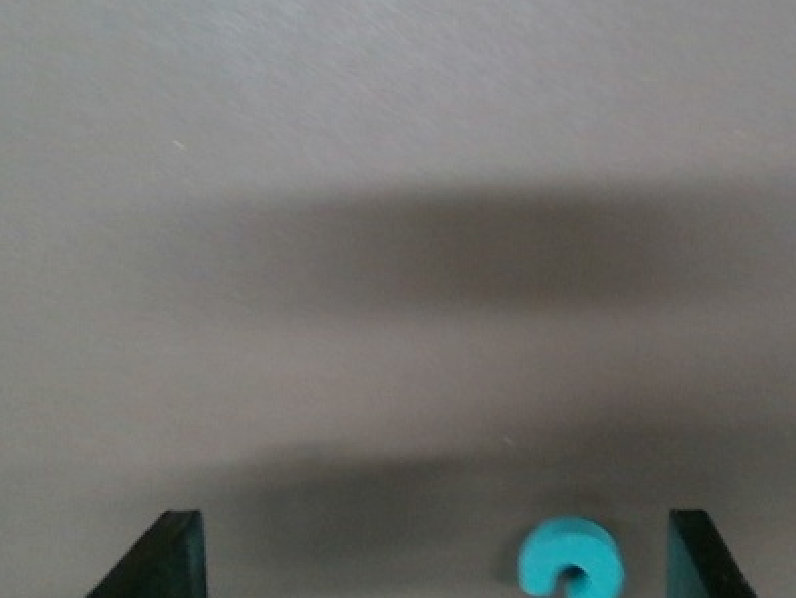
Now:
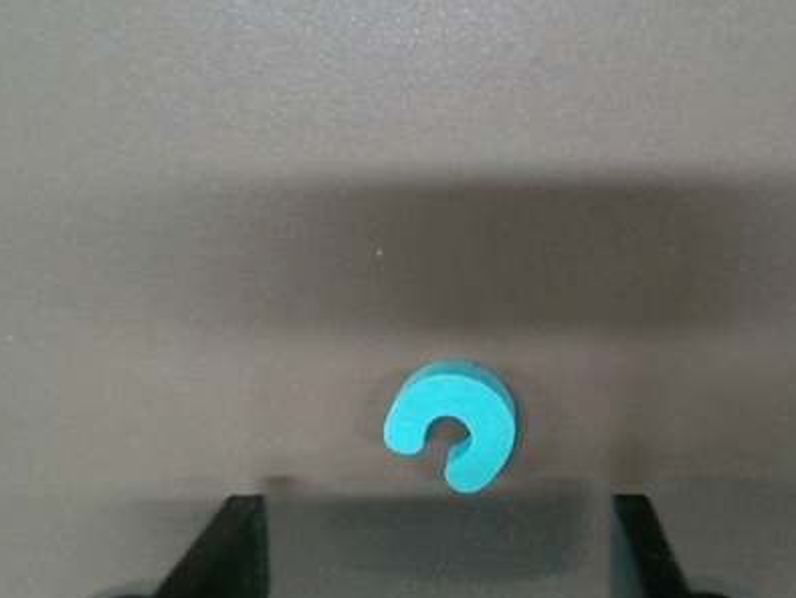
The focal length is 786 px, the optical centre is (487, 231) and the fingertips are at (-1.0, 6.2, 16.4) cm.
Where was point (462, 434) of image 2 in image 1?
[580, 575]
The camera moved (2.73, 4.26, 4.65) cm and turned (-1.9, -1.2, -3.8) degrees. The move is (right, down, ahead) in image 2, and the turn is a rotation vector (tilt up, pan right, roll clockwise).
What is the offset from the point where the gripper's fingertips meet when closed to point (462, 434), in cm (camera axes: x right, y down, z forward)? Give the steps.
In image 1: (580, 575)
Lens distortion: small
Corrected for the turn = (580, 575) rotated by (1.9, 1.2, 3.8) degrees = (573, 551)
Parallax in y = 551 - 434 = 117 px
Pixels from centre = 551 - 231 = 320 px
Depth = (focal length * move down - pixels from centre * move ahead) / parallax = (786 * 4.26 - 320 * 4.65) / 117 = (3348.36 - 1488) / 117 = 1860.36 / 117 = 15.9 cm
Right of the camera = (x - centre x) * depth / focal length = (462 - 487) * 15.9 / 786 = -0.5 cm
Down from the camera = (y - centre y) * depth / focal length = (434 - 231) * 15.9 / 786 = 4.1 cm
Offset = (right, down, depth) - fingertips = (-0.5, 4.1, 15.9) - (-1.0, 6.2, 16.4) = (0.5, -2.1, -0.5) cm
Between the fingers? no
